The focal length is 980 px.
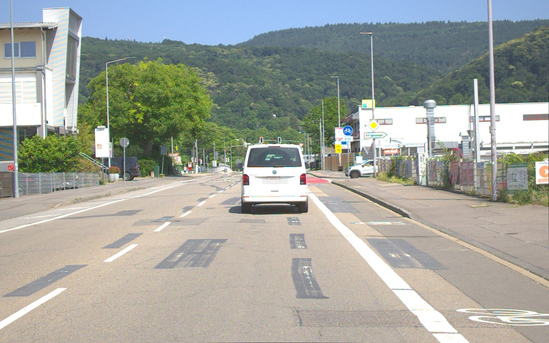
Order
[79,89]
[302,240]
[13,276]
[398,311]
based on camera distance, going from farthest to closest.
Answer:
[79,89], [302,240], [13,276], [398,311]

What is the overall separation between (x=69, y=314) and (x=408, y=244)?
351 inches

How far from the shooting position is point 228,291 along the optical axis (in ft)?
37.4

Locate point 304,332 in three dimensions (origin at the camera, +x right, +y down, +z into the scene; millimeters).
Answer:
(286, 1444, 8637)

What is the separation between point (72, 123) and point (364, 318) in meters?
65.3

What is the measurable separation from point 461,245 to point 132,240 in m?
6.02

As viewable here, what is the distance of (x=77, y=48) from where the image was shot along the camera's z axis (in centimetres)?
7277

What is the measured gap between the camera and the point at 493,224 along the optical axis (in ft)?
70.1

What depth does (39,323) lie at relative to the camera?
9146 mm

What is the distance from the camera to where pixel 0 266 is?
47.4 ft

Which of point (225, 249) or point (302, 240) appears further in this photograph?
point (302, 240)

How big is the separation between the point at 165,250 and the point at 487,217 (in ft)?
31.9

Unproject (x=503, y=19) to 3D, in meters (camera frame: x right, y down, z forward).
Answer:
(6.66, -4.26, 28.31)

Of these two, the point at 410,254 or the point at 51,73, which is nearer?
the point at 410,254

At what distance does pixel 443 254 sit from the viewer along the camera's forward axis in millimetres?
15721

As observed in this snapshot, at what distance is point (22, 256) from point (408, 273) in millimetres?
6605

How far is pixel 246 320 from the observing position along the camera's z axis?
30.9ft

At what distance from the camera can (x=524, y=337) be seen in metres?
8.65

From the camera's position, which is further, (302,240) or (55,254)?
(302,240)

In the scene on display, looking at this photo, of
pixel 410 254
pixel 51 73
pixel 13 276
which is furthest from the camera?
pixel 51 73

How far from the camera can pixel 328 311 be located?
995 centimetres

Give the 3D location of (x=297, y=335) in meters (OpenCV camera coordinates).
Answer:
(0.22, 1.45, 8.50)

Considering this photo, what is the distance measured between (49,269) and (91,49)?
65.7 meters
